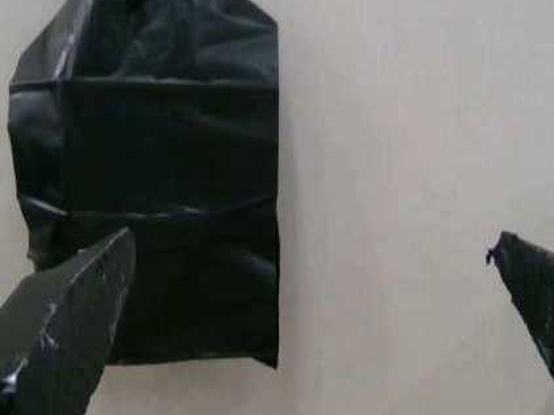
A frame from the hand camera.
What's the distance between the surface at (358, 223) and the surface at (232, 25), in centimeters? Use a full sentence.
Going straight from the surface at (358, 223) to the surface at (232, 25) covers 23.2 cm.
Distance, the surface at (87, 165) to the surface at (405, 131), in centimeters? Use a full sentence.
The distance of the surface at (87, 165) from the surface at (405, 131) is about 35.6 cm.
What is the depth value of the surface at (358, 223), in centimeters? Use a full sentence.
Seen from the camera, the surface at (358, 223) lies at a depth of 53.1 cm.
